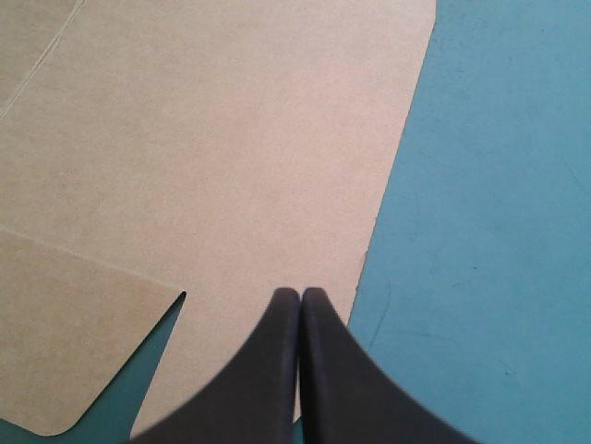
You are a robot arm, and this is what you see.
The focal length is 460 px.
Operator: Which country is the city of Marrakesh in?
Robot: Morocco
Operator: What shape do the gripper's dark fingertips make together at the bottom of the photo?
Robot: Roughly a triangle
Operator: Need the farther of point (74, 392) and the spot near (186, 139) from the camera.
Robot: the spot near (186, 139)
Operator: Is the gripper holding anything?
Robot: No, its dark fingers are closed together with nothing visible between them.
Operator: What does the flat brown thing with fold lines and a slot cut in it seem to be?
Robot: A piece of cardboard
